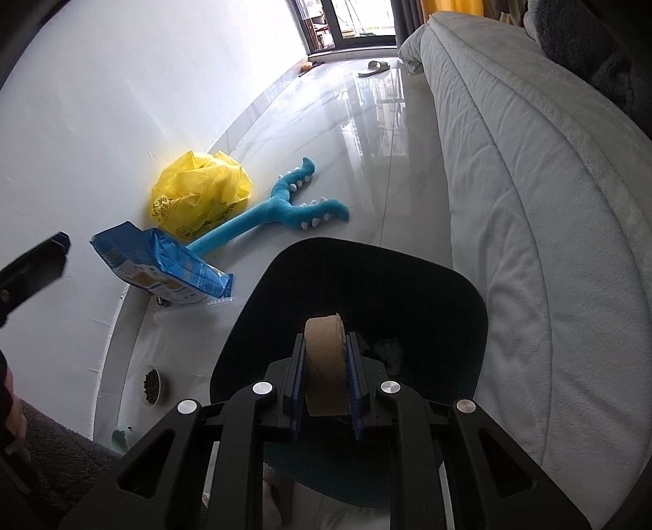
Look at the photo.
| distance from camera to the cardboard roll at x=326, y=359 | 11 cm |
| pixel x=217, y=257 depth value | 67 cm |
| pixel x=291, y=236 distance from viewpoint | 64 cm |
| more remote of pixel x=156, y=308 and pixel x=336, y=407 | Pixel x=156, y=308 |
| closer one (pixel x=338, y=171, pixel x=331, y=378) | Pixel x=331, y=378 |
